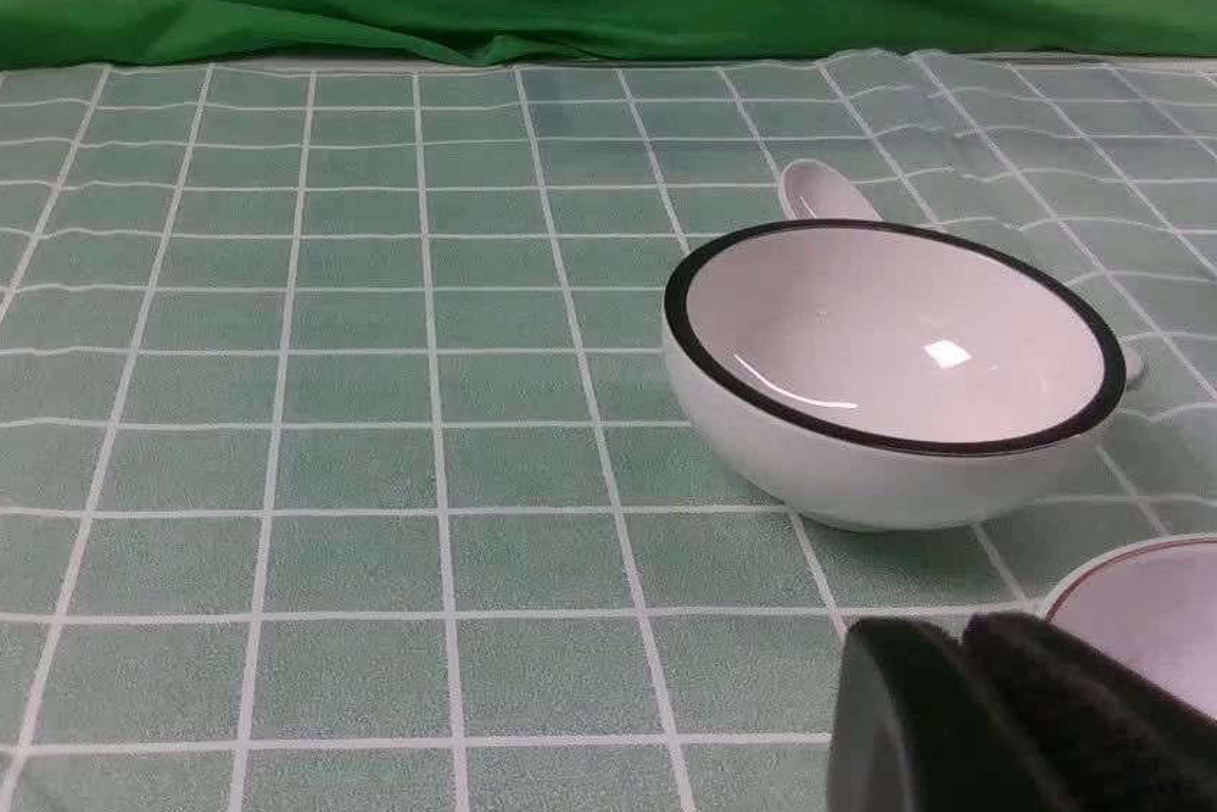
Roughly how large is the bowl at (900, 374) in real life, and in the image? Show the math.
True size ≈ 10.3 cm
Edge pixels: (663, 323), (1098, 432)
Size in pixels = sqrt((1098 - 663)^2 + (432 - 323)^2) = 448 px
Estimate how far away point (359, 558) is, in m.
0.335
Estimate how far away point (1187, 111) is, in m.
0.586
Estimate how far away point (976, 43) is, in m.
0.635
